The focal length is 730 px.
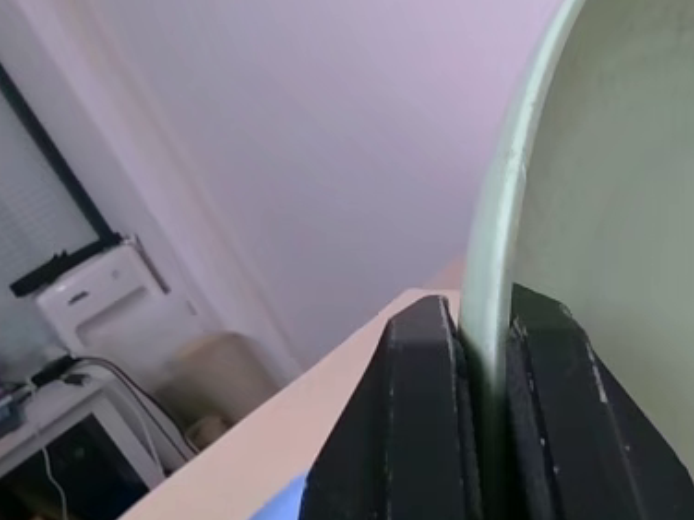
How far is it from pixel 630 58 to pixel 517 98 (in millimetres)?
54

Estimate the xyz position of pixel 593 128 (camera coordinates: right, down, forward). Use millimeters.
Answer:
(43, -23, 125)

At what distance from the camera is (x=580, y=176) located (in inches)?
4.86

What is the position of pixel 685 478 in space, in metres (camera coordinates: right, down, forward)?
(0.030, 0.020, 0.063)

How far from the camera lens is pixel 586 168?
0.12 metres

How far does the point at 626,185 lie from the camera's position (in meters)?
0.13

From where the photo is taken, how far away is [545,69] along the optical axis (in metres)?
0.09

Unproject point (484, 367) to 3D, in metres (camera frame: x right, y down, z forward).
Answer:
(0.015, 0.011, 0.077)

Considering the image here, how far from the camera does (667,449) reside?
6.4cm

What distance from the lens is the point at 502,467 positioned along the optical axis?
0.07 metres

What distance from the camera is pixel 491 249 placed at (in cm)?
8.0

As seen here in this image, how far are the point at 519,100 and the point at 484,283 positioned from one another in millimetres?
24

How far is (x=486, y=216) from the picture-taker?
0.272 feet

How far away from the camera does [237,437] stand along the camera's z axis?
0.76 metres
